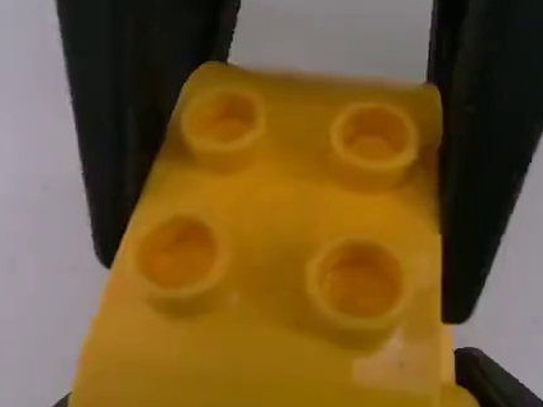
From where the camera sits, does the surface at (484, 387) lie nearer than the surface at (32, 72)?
Yep

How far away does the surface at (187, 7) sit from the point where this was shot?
Roughly 2.8 inches.

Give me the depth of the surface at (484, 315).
4.3 inches or so.

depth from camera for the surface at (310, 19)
Its depth is about 6.3 inches.

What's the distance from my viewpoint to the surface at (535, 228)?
The depth is 4.7 inches.

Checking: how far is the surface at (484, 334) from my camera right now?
4.2 inches or so.

